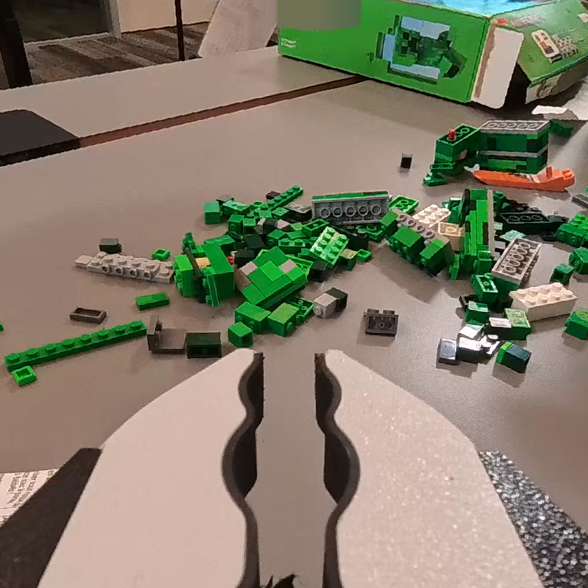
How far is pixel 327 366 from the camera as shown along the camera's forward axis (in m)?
0.118

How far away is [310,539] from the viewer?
182 mm

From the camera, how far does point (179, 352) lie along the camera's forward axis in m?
0.264

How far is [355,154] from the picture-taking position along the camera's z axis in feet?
1.628

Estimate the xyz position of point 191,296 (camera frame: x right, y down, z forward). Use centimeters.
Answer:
(-5.5, 0.5, 30.6)

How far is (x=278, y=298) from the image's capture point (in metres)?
0.296

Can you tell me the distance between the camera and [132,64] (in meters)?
3.586

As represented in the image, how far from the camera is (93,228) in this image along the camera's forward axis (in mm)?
364

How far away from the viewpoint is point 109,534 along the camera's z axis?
0.074 metres

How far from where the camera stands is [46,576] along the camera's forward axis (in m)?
0.067
